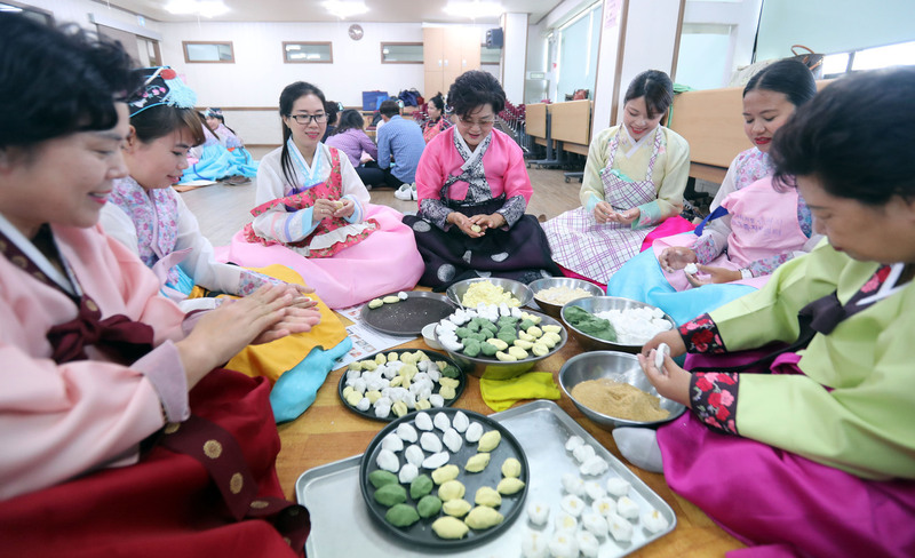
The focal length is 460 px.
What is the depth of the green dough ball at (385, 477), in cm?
99.8
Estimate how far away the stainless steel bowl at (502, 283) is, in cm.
203.6
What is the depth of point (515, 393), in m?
1.415
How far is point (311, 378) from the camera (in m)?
1.391
